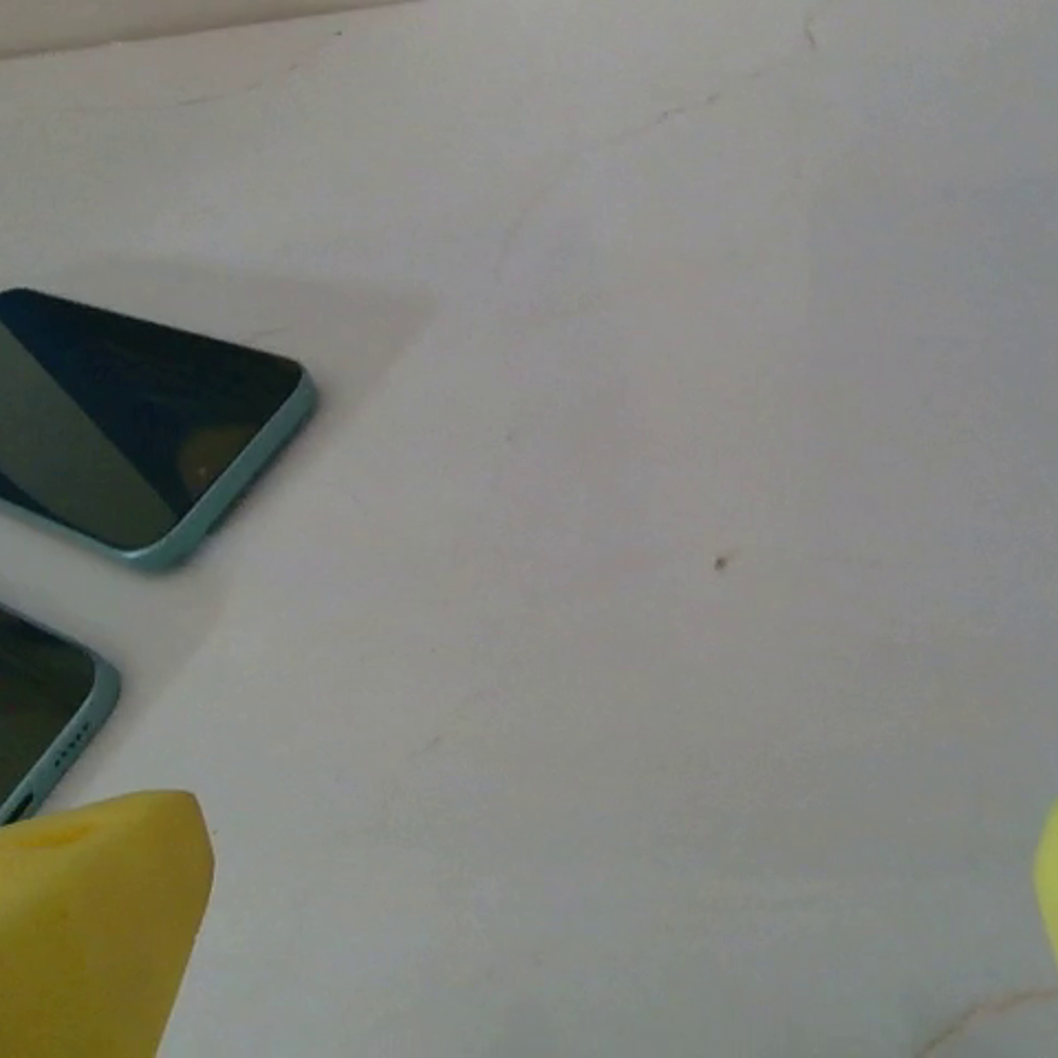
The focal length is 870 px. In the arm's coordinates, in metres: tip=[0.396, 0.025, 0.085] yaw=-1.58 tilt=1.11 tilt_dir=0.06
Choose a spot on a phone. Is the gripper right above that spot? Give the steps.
Phone: at (113, 428)
Going straight down, the gripper lands at: (677, 962)
Offset right in the image ≈ -0.152 m
Offset up in the image ≈ 0.136 m
Image right, in the arm's axes = (cos(yaw), sin(yaw)) = (cos(-1.58), sin(-1.58)) = (-0.009, -1.000)
Image up, in the arm's axes = (-sin(yaw), cos(yaw)) = (1.000, -0.009)
Move = offset right × image right + offset up × image up = -0.152 × (-0.009, -1.000) + 0.136 × (1.000, -0.009) = (0.137, 0.151) m
Goal = tip + move = (0.396, 0.025) + (0.137, 0.151) = (0.533, 0.176) m
Distance to move = √(0.137² + 0.151²) = 0.204 m
Lined up (within 0.02 m)? 0.204 ≥ 0.02, so no
